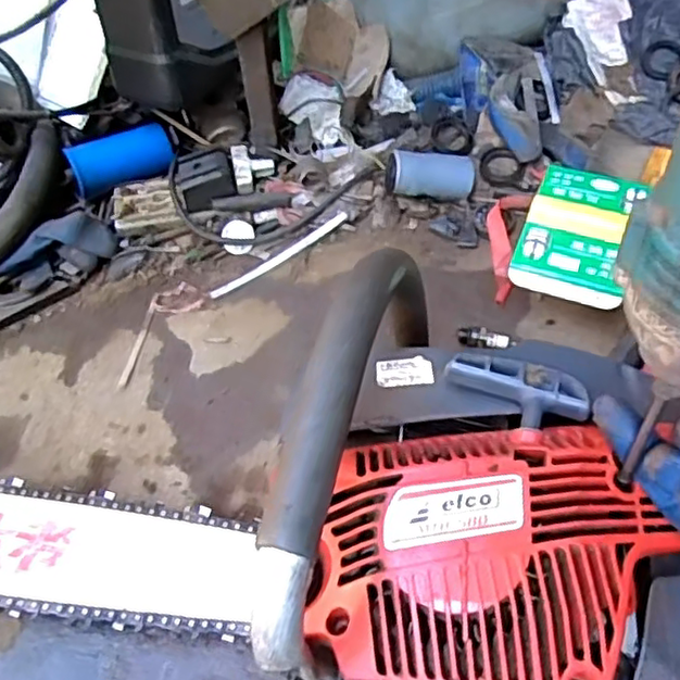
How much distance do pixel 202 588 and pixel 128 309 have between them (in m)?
0.26

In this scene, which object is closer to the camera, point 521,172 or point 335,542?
point 335,542

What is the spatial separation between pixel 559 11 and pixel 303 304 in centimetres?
40.0

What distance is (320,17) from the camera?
66.0cm

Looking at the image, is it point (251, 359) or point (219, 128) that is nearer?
point (251, 359)

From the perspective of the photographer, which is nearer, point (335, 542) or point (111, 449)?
point (335, 542)

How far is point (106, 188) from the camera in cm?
63.6

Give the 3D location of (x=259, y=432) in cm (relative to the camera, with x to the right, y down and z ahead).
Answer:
(-6.2, 7.1, 53.2)

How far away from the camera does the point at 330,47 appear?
67.3cm

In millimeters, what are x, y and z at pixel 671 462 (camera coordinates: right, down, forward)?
(143, 53, 298)

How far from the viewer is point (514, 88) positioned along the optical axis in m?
0.68

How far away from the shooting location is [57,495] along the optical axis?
477mm

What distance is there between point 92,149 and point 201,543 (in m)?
0.37

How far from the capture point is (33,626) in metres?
0.45

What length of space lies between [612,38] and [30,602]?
702 mm

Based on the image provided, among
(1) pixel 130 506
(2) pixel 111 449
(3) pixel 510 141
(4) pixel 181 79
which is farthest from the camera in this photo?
(3) pixel 510 141

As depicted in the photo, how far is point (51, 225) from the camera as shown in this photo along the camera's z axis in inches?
23.37

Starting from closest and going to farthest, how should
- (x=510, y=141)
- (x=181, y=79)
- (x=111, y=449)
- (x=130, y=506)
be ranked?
(x=130, y=506) → (x=111, y=449) → (x=181, y=79) → (x=510, y=141)

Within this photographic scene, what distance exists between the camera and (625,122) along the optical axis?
26.03 inches

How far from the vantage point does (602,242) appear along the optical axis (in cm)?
54.3

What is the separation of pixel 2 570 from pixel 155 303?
0.24 meters

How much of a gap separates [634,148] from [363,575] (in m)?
0.53

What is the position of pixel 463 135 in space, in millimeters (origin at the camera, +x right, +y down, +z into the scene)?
(121, -202, 682)
